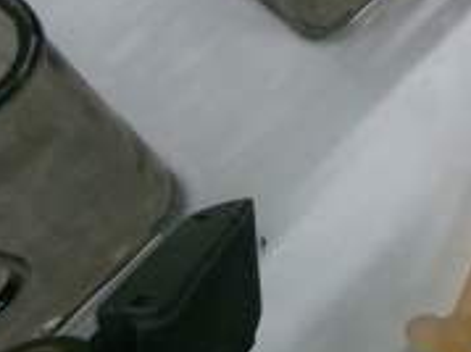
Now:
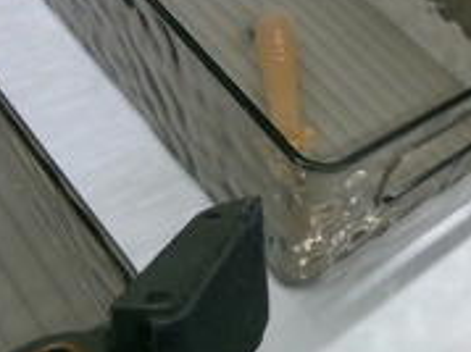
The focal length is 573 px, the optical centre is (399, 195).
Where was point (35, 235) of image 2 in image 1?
[0, 34]
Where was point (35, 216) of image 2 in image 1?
out of view
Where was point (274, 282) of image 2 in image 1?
[298, 38]
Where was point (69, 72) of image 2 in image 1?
out of view
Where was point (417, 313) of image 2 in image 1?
out of view
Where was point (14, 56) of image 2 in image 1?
out of view
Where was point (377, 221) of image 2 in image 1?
out of view
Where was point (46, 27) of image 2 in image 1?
out of view
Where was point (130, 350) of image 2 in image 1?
on the gripper
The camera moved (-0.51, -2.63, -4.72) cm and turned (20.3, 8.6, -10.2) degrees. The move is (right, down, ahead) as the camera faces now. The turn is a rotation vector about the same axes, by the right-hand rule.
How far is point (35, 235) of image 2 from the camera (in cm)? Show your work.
In image 1: (0, 34)
Lens distortion: too large to triangulate
Depth ≈ 20.5 cm
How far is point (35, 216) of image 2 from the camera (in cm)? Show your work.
In image 1: out of view, so can't triangulate
Depth ≈ 20.9 cm
